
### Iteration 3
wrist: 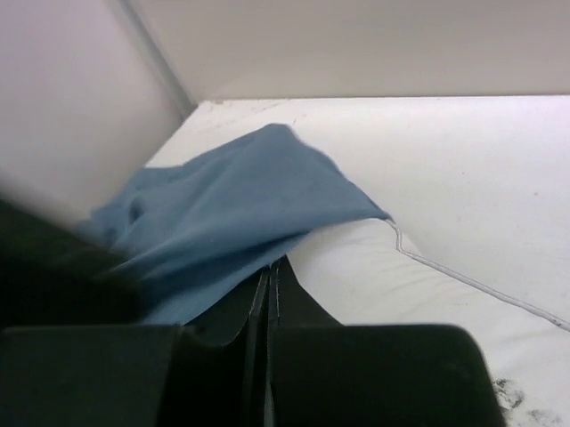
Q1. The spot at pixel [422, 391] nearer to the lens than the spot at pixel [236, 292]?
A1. Yes.

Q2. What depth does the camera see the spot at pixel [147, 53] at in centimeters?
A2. Depth: 77.5 cm.

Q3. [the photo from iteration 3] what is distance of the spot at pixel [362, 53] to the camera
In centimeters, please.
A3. 50.5 cm from the camera.


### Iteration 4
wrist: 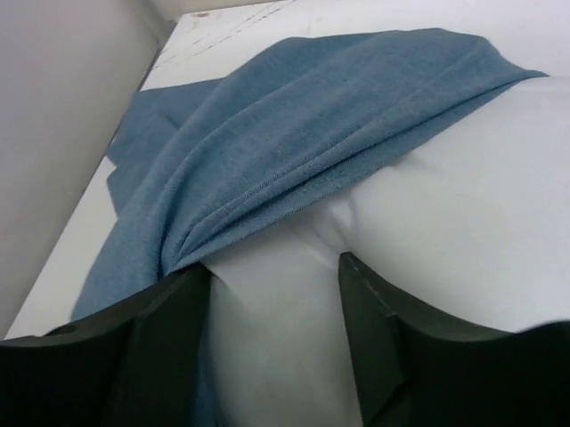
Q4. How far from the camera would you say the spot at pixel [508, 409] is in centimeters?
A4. About 4.0 cm.

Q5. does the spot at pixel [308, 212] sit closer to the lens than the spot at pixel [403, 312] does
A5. No.

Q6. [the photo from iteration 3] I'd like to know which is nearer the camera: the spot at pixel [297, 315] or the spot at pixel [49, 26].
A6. It's the spot at pixel [297, 315].

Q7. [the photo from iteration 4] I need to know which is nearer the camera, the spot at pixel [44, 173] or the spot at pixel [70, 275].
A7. The nearer one is the spot at pixel [70, 275].

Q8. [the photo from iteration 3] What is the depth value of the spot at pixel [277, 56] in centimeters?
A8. That's 58.5 cm.

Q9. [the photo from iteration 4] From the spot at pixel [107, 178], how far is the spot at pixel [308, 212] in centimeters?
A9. Approximately 47.6 cm.

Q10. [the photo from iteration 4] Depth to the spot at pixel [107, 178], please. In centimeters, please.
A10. Its depth is about 52.9 cm.

